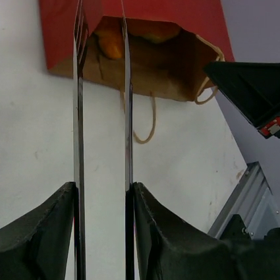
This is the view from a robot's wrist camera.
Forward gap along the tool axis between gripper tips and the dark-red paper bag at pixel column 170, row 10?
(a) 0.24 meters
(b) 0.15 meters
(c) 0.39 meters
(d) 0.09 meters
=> (a)
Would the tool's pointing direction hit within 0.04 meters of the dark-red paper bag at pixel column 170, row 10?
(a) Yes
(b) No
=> (b)
